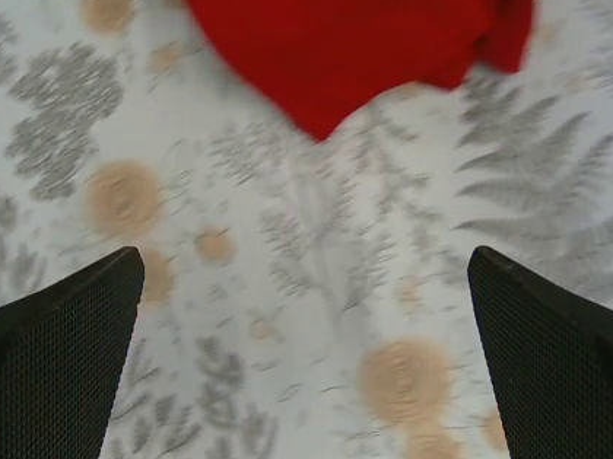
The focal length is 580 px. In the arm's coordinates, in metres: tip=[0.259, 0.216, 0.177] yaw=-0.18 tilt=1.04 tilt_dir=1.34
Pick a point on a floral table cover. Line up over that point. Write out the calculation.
Floral table cover: at (307, 391)
Going straight down, the gripper lands at: (283, 272)
Gap right in the picture ≈ 0.013 m
Gap up in the picture ≈ -0.060 m
Picture right, in the arm's axes = (cos(yaw), sin(yaw)) = (cos(-0.18), sin(-0.18)) = (0.984, -0.179)
Picture up, in the arm's axes = (-sin(yaw), cos(yaw)) = (0.179, 0.984)
Move = gap right × picture right + gap up × picture up = 0.013 × (0.984, -0.179) + (-0.060) × (0.179, 0.984) = (0.002, -0.061) m
Goal = tip + move = (0.259, 0.216) + (0.002, -0.061) = (0.261, 0.155) m
Length of the move = √(0.002² + (-0.061)²) = 0.061 m
Lined up before the move (within 0.02 m)? 0.061 ≥ 0.02, so no
